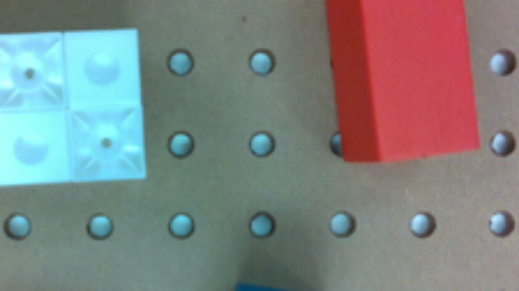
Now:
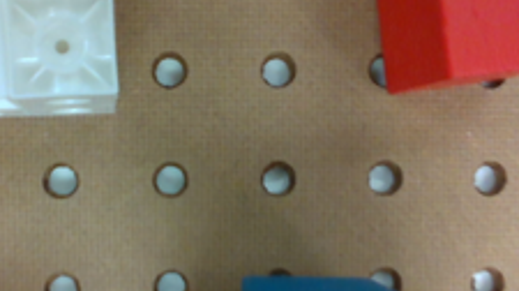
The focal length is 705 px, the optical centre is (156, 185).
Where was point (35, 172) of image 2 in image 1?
[81, 220]
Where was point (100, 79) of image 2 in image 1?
[133, 166]
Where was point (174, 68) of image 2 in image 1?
[184, 141]
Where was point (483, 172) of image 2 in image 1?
[418, 219]
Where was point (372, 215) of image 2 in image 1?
[333, 252]
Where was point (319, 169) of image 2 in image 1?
[293, 218]
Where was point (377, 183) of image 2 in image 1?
[337, 228]
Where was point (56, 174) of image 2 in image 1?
[96, 221]
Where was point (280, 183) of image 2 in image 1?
[263, 228]
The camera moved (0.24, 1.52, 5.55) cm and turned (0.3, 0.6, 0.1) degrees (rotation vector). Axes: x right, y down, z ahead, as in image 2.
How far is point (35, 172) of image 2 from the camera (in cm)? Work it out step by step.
In image 1: (81, 220)
Lens distortion: small
Without the rotation = (81, 220) rotated by (-0.3, -0.6, -0.1) degrees = (74, 224)
Parallax in y = 224 − 172 = 52 px
Pixels from centre = 224 − 185 = 39 px
Depth = (focal length × move down − pixels from centre × move ahead) ÷ parallax = (705 × 1.52 − 39 × 5.55) ÷ 52 = (1071.6 − 216.45) ÷ 52 = 855.15 ÷ 52 = 16.4 cm
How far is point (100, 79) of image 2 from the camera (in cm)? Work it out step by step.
In image 1: (133, 166)
Lens distortion: small
Without the rotation = (133, 166) rotated by (-0.3, -0.6, -0.1) degrees = (126, 170)
Parallax in y = 170 − 79 = 91 px
Pixels from centre = 170 − 185 = -15 px
Depth = (focal length × move down − pixels from centre × move ahead) ÷ parallax = (705 × 1.52 − (-15) × 5.55) ÷ 91 = (1071.6 − (-83.25)) ÷ 91 = 1154.85 ÷ 91 = 12.7 cm
